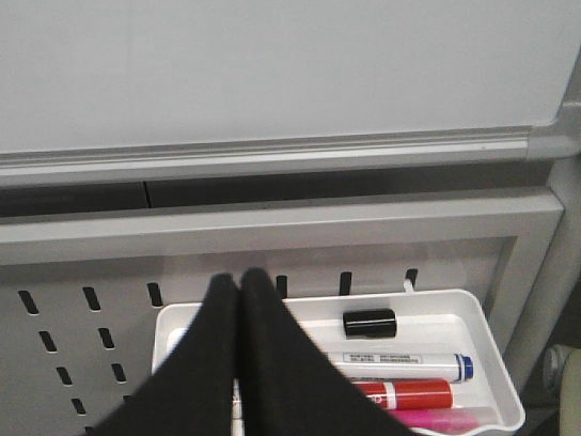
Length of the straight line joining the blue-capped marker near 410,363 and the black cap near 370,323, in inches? 1.3 in
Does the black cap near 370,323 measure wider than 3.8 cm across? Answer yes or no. no
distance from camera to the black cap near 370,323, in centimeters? 33.0 cm
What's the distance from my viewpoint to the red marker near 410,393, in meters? 0.299 m
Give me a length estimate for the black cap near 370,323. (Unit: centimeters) 3.4 cm
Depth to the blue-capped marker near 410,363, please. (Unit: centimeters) 31.1 cm
